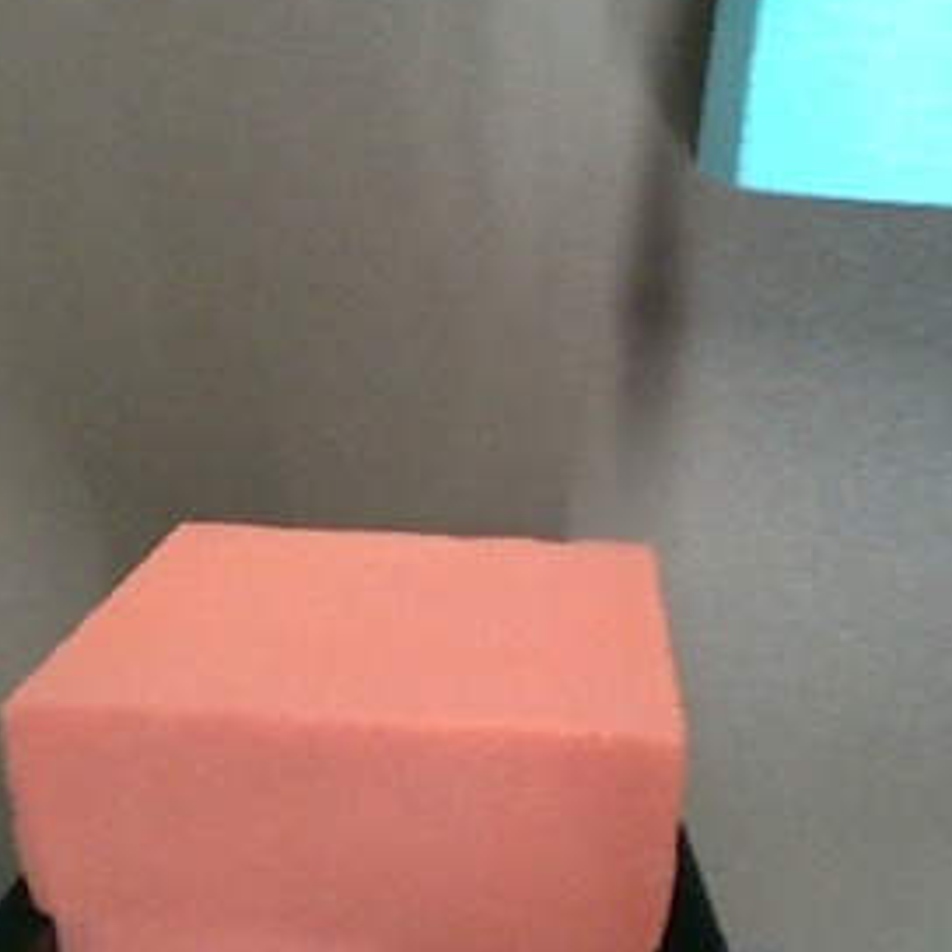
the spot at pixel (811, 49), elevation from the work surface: 5.9 cm.
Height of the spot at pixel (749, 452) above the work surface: 0.0 cm.
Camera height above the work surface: 21.3 cm.
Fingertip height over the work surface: 6.5 cm.
